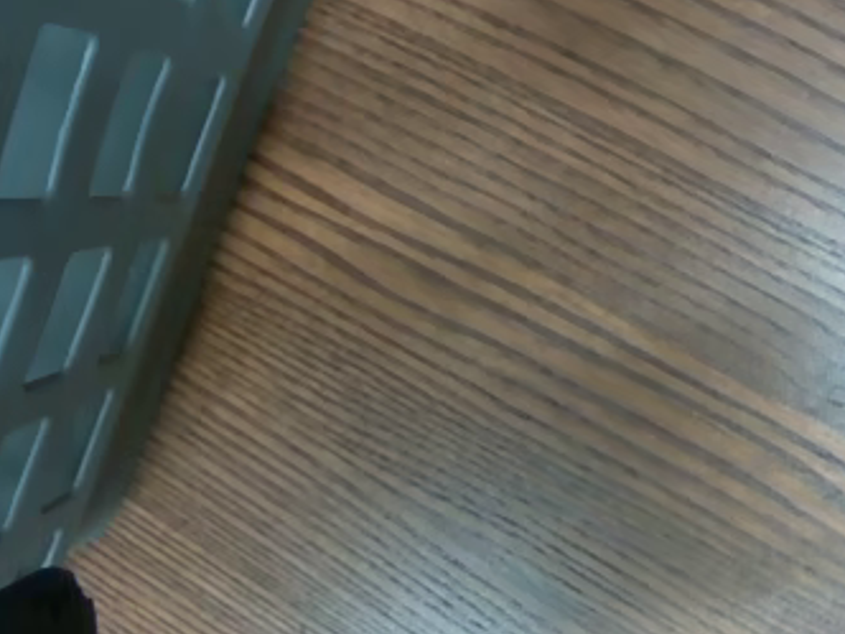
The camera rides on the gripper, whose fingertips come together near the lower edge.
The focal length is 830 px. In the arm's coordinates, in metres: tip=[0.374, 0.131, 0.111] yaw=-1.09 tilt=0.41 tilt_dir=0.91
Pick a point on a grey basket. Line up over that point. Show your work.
Grey basket: pixel (3, 29)
Going straight down, the gripper lands at: (609, 419)
Error right in the picture ≈ -0.083 m
Error up in the picture ≈ 0.074 m
Picture right, in the arm's axes = (cos(yaw), sin(yaw)) = (cos(-1.09), sin(-1.09)) = (0.462, -0.887)
Picture up, in the arm's axes = (-sin(yaw), cos(yaw)) = (0.887, 0.462)
Move = error right · picture right + error up · picture up = -0.083 · (0.462, -0.887) + 0.074 · (0.887, 0.462) = (0.027, 0.108) m
New position = tip + move = (0.374, 0.131) + (0.027, 0.108) = (0.401, 0.239) m
Length of the move = √(0.027² + 0.108²) = 0.111 m
Lined up before the move (within 0.02 m)? 0.111 ≥ 0.02, so no
